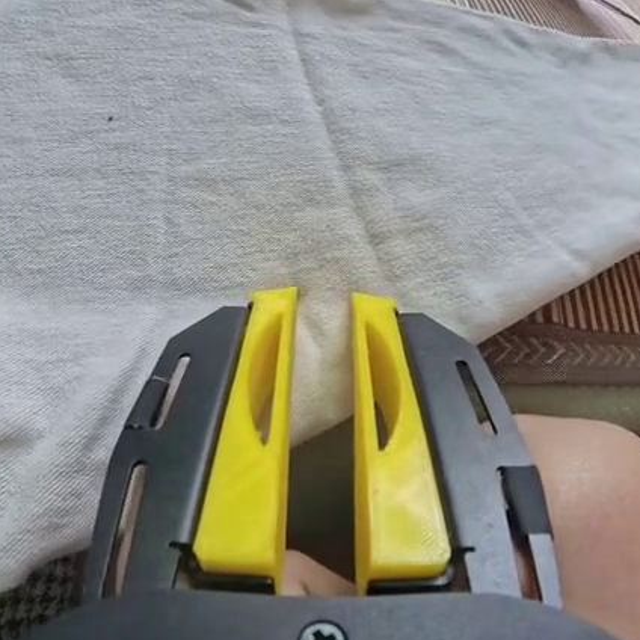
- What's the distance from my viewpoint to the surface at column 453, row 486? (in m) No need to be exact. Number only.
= 0.07
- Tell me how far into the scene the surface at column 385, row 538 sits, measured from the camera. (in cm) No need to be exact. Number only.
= 7
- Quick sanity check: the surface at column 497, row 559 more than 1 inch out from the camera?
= Yep
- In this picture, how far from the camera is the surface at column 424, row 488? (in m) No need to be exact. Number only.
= 0.07
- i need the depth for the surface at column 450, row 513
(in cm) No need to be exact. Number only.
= 7
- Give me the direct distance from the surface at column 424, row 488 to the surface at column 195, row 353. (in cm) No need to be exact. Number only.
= 6
